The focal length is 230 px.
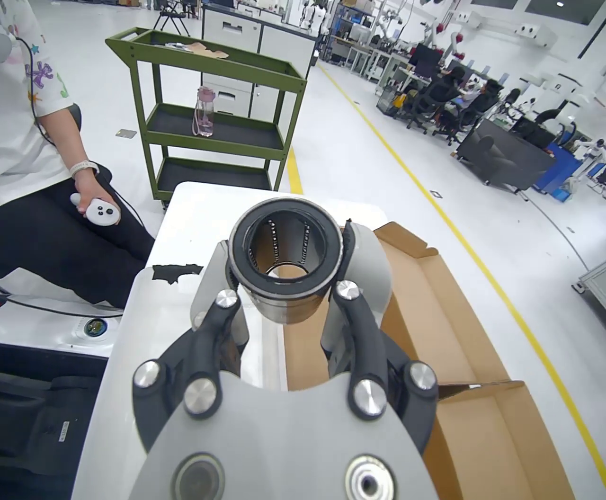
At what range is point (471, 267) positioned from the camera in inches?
61.63

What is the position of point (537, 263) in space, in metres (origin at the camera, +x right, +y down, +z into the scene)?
(2.135, 0.192, 1.841)

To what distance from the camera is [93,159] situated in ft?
4.391

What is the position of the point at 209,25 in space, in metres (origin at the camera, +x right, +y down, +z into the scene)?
(-0.497, -1.238, 1.220)

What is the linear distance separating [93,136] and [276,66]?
1376mm

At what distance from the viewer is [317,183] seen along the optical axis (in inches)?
70.16

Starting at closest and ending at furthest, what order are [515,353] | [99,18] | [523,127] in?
[515,353] < [523,127] < [99,18]

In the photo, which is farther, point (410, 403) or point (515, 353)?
point (515, 353)

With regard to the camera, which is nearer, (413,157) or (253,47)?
(253,47)

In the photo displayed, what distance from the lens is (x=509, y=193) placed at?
2.729m

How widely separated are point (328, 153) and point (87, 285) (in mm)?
2058

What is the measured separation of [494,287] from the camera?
149.3cm

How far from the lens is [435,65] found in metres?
2.766

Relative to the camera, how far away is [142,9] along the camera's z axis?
13.821 feet

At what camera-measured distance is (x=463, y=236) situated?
5.892 feet

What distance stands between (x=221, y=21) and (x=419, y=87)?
305.8 centimetres

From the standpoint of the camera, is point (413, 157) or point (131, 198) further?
point (413, 157)

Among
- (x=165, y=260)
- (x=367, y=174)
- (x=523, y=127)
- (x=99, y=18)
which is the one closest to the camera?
(x=165, y=260)

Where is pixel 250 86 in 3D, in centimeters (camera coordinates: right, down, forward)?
(-32.7, -110.2, 157.8)

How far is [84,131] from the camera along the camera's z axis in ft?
4.912

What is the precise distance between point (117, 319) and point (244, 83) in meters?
1.650

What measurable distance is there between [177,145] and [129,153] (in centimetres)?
77.8

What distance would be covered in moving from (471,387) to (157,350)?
44.7 centimetres
